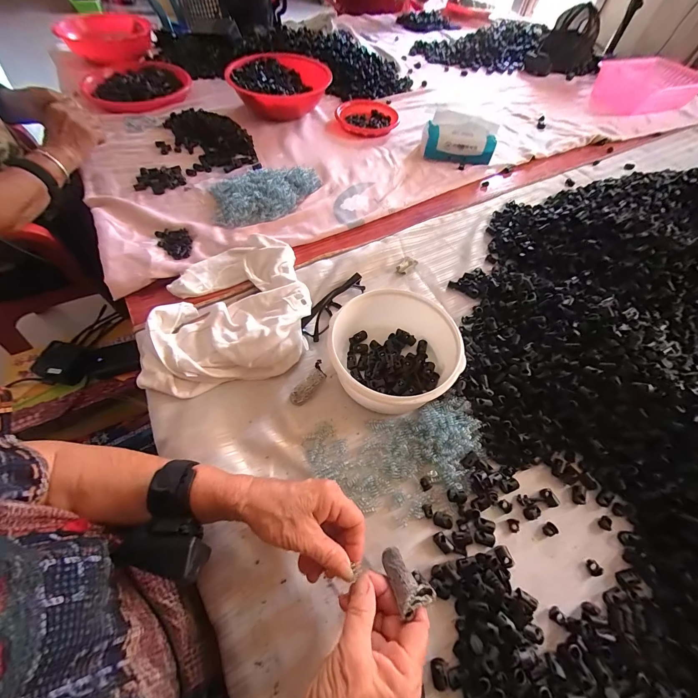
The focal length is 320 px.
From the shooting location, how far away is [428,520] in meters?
0.348

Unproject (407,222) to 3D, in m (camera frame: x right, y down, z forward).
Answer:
(0.116, -0.251, 0.628)

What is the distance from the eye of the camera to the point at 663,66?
98.8 centimetres

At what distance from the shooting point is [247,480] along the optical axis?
0.287 m

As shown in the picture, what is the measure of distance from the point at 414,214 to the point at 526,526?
558mm

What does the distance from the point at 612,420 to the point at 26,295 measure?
123.0 centimetres

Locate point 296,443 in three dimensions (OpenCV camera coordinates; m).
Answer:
(-0.065, 0.116, 0.388)

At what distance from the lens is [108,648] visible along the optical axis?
22.6 cm

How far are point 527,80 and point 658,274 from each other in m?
1.063

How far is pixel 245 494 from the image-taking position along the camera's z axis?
0.272 m

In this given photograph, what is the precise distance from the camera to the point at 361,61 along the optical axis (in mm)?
1015

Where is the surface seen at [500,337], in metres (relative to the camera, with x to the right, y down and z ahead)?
(0.217, -0.017, 0.453)

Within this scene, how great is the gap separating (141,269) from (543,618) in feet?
2.285

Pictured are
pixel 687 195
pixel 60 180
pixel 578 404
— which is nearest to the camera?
pixel 578 404

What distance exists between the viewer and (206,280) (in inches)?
20.70

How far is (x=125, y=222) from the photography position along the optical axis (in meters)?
0.571

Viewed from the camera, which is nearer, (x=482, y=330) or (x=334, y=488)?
(x=334, y=488)

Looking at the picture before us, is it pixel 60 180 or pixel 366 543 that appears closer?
pixel 366 543

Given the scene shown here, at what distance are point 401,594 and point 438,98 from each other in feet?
4.250

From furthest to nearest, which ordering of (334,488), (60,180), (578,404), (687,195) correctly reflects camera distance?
(687,195), (60,180), (578,404), (334,488)

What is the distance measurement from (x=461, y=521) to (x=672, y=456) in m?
0.248

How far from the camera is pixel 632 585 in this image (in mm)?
320

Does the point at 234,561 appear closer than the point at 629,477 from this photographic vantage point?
Yes
